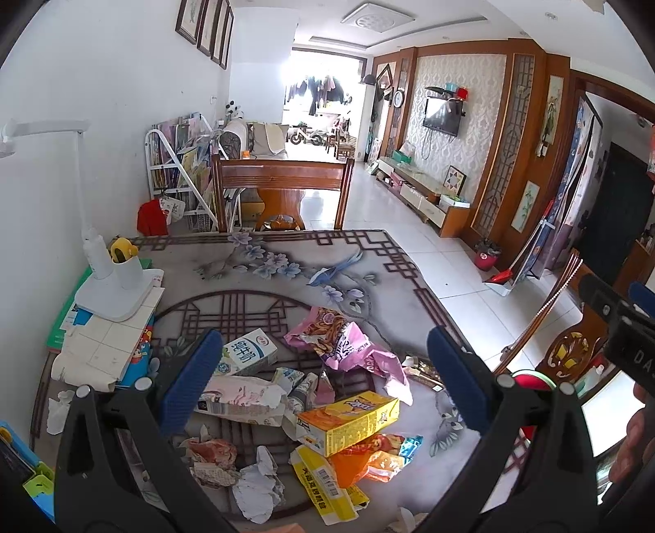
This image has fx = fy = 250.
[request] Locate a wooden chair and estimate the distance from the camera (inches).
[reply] [283, 185], 27.8 inches
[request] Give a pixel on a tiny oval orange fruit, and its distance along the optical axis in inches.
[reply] Not in frame.
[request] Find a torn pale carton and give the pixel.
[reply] [242, 400]
